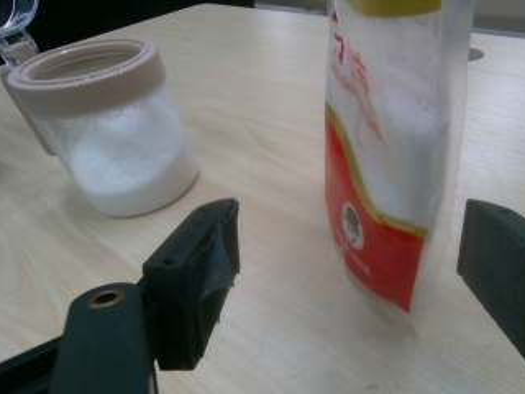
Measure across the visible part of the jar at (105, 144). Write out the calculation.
Physical size ≈ 11.4 cm
Endpoints: (73, 44), (129, 216)
Apparent size = √((129 - 73)² + (216 - 44)²) = 181 px
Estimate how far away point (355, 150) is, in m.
0.137
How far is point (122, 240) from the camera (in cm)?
22.2
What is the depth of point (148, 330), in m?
0.064
